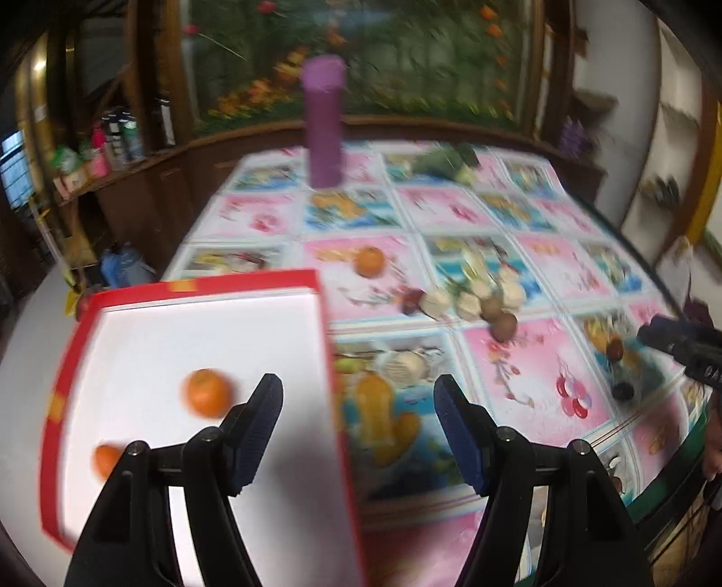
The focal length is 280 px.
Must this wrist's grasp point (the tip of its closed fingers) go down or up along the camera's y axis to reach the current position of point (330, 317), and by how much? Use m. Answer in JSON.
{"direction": "up", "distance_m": 0.024}

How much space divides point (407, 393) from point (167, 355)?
0.657 feet

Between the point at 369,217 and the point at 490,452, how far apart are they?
340 mm

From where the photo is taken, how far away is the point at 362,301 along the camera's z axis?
0.257 metres

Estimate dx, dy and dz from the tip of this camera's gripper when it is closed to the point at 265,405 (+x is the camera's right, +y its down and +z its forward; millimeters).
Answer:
(-34, 2, -38)

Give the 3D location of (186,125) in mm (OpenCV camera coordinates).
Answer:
(-852, -890, 969)

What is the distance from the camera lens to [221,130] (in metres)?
1.044

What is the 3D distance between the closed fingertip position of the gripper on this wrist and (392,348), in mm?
94

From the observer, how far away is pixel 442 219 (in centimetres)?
36.5

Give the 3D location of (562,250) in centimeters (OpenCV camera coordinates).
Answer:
(30.4, -8.2, 32.9)

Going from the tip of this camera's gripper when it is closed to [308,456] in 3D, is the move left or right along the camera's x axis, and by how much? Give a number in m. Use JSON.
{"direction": "left", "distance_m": 0.031}

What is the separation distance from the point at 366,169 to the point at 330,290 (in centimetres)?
33.9

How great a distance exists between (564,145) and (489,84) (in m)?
0.539

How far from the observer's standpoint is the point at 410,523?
0.420 ft

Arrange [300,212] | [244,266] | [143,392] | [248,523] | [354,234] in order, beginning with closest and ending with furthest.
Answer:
[248,523], [143,392], [244,266], [354,234], [300,212]

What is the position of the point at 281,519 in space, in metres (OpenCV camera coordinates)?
(-0.046, 0.127, 0.124)

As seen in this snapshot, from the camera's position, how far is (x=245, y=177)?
1.549 feet

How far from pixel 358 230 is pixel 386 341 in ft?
0.555

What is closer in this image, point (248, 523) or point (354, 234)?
point (248, 523)

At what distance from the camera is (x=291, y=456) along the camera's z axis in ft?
0.507

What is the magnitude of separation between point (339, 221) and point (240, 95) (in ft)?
3.883

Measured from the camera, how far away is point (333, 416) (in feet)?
0.579

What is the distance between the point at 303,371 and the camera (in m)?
0.201

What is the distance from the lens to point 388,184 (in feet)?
1.465

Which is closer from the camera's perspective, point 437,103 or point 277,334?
point 277,334

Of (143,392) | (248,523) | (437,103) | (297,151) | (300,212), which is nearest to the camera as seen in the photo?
(248,523)
